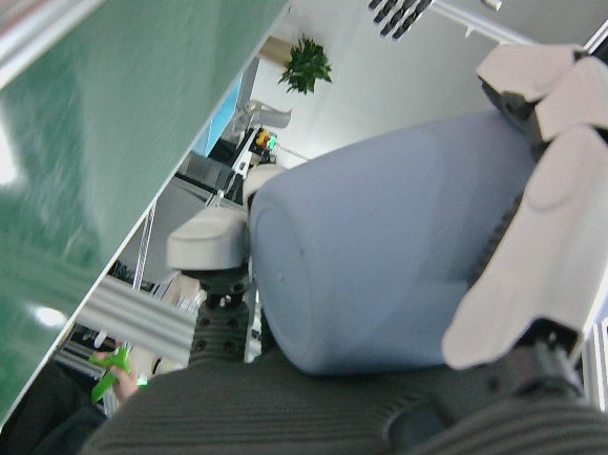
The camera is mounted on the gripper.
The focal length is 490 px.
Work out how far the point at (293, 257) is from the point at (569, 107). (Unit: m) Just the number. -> 0.06
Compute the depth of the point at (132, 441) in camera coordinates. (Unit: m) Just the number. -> 0.08
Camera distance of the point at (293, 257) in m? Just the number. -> 0.11
